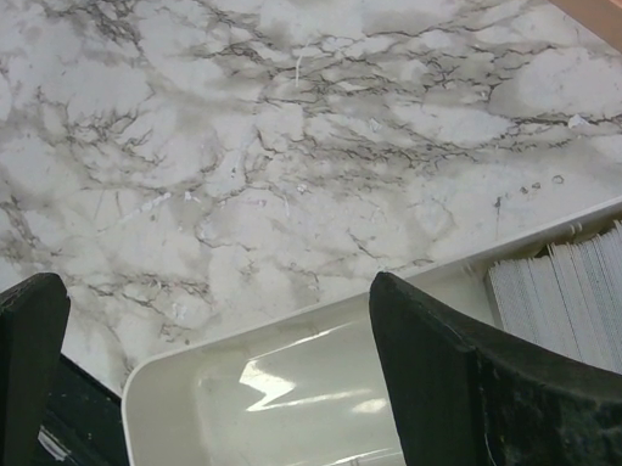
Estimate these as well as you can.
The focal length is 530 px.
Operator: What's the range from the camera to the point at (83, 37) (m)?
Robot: roughly 0.507 meters
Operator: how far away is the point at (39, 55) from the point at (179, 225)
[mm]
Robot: roughly 279 millimeters
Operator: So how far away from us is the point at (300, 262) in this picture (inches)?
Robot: roughly 15.3 inches
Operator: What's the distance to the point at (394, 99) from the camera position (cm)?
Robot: roughly 38.2 centimeters
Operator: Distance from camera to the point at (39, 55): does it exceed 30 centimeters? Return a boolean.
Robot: true
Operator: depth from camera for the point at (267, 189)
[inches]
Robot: roughly 16.0 inches
